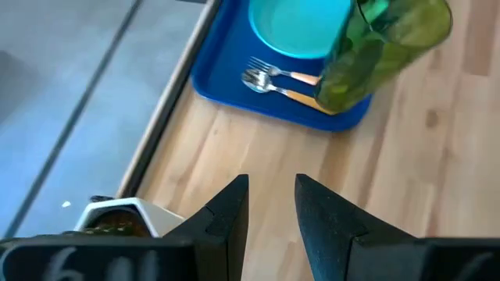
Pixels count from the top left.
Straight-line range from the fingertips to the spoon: 423 mm.
